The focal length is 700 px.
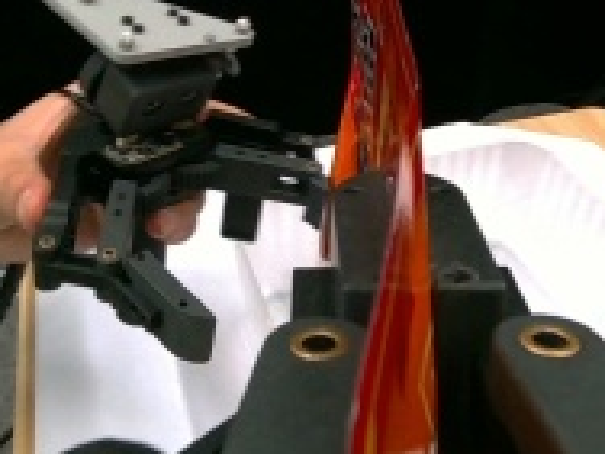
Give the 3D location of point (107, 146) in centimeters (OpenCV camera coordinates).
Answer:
(-8.0, -3.4, 29.3)

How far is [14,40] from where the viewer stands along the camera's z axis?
45.72 inches

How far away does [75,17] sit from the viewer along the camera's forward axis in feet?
0.887

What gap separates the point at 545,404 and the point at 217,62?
26.4 centimetres

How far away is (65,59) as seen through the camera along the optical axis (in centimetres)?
120.1

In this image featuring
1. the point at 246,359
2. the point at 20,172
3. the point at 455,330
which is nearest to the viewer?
the point at 455,330

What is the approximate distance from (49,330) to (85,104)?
0.236m

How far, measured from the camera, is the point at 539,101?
5.327ft

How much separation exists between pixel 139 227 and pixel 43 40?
101.2 cm

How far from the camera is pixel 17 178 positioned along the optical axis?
0.308 m

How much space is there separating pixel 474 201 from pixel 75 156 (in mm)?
313

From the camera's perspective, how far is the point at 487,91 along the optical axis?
1.562 metres

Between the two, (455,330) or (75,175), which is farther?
(75,175)

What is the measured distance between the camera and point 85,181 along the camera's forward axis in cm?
28.4

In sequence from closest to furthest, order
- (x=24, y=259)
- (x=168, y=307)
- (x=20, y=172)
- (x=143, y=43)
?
1. (x=168, y=307)
2. (x=143, y=43)
3. (x=20, y=172)
4. (x=24, y=259)

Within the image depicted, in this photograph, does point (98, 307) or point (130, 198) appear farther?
point (98, 307)

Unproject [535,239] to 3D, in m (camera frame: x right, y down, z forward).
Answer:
(0.174, 0.009, 0.514)

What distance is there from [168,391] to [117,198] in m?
0.205

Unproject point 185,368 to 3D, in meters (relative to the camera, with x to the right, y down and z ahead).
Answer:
(-0.075, 0.090, 0.460)

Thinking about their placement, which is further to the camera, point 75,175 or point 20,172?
point 20,172

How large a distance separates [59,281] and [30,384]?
233mm

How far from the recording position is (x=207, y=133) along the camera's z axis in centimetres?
31.4

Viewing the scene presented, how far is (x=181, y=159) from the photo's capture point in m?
0.304
